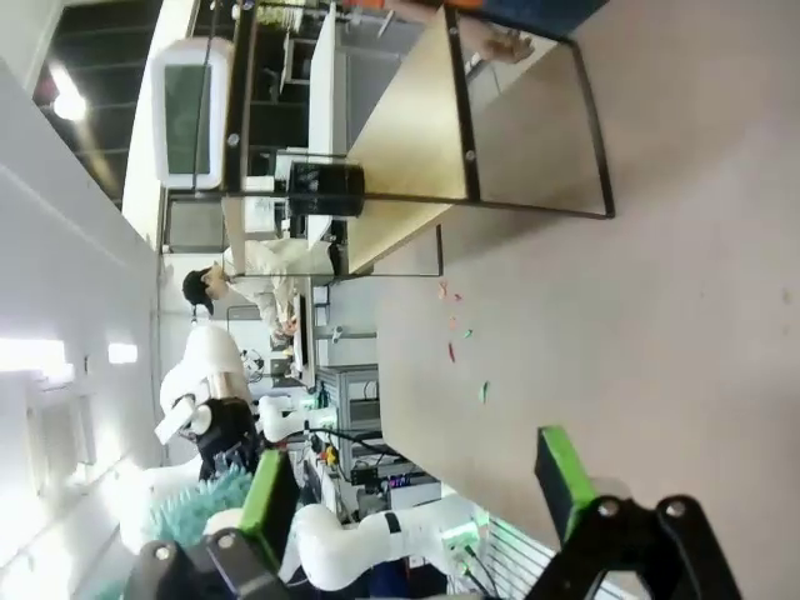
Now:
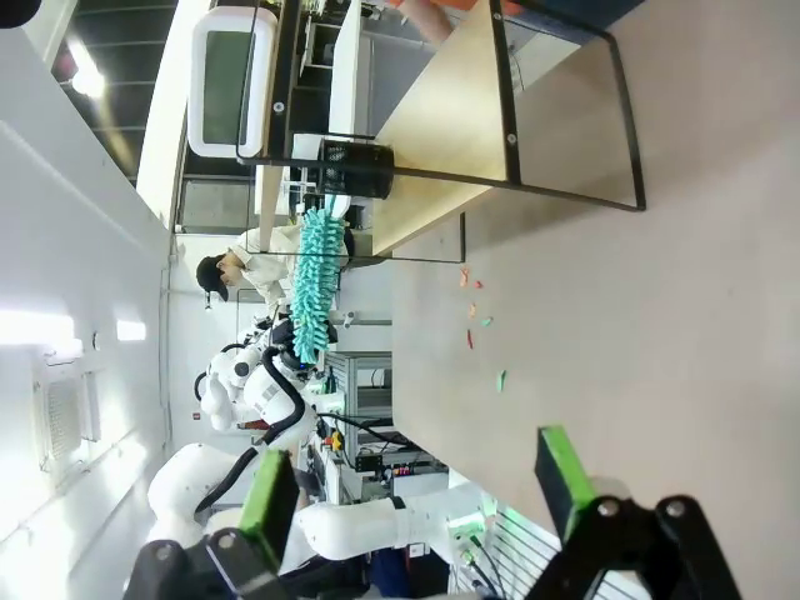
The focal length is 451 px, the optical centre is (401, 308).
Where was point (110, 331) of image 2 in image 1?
[102, 355]
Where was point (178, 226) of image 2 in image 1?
[165, 247]
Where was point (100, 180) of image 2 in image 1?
[85, 204]
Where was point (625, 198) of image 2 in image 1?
[594, 206]
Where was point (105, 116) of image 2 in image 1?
[87, 139]
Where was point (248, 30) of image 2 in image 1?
[201, 63]
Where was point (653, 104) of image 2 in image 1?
[618, 109]
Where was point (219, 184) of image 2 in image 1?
[205, 203]
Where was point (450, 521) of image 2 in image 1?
[444, 532]
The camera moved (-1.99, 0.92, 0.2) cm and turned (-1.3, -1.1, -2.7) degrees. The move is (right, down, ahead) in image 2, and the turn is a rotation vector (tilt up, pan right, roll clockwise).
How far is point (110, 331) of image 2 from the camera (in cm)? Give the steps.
In image 1: (102, 355)
Lens distortion: too large to triangulate
Depth by eye ~ 347.2 cm
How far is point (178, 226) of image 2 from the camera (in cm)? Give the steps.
In image 1: (165, 247)
Lens distortion: too large to triangulate
Depth by eye ~ 574.5 cm
